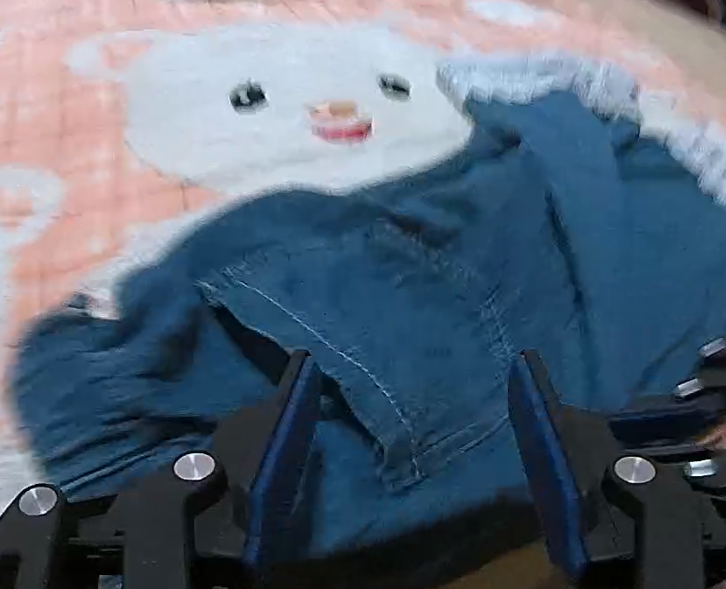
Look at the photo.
The picture puts the spot at pixel (213, 105) at a depth of 334 mm.
The camera is separated from the spot at pixel (224, 32) by 409 mm.
In camera coordinates, the spot at pixel (685, 41) has a depth of 740 mm.
